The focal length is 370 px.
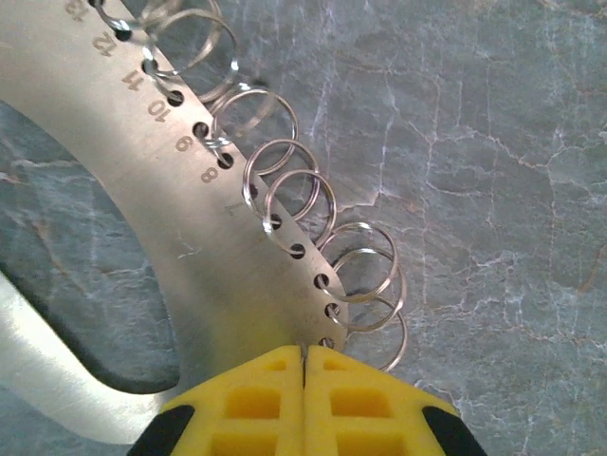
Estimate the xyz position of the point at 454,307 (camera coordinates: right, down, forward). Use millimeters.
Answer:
(45, 25, 113)

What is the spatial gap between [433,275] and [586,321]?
5.8cm

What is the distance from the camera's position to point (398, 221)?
109 mm

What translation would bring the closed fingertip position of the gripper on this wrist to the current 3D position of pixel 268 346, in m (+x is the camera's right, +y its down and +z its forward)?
(-0.011, -0.002, 0.008)

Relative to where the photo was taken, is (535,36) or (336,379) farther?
(535,36)

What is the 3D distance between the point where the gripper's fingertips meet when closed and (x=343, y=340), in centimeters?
1.5

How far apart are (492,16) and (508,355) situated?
0.348ft

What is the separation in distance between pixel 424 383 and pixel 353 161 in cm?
7.0

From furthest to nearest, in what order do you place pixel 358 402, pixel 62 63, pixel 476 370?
1. pixel 476 370
2. pixel 62 63
3. pixel 358 402

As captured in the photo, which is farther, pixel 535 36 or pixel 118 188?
pixel 535 36

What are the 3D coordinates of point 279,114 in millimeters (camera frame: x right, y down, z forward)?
(-8, -31, 103)

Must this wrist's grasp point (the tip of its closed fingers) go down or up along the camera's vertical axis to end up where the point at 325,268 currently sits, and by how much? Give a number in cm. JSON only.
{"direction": "up", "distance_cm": 2.3}

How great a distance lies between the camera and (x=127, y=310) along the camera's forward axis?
97 millimetres

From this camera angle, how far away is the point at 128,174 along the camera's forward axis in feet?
0.312

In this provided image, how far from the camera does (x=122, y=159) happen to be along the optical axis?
0.311 feet

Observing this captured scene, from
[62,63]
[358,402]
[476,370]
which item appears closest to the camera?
[358,402]

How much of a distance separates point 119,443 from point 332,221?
8.2 cm

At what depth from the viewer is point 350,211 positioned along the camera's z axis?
0.107 metres

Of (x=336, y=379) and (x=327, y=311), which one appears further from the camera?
(x=327, y=311)

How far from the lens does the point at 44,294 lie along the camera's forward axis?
93 mm

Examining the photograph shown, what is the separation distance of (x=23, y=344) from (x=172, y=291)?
0.039 meters

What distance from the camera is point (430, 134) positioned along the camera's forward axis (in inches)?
4.35

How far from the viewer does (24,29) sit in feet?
0.298

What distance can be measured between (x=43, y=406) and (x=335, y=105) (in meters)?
0.111

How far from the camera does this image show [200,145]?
0.098 meters

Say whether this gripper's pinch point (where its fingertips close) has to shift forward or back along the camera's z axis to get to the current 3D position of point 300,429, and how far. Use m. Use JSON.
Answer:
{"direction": "back", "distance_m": 0.036}

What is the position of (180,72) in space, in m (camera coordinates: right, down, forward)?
(-0.034, -0.040, 0.098)
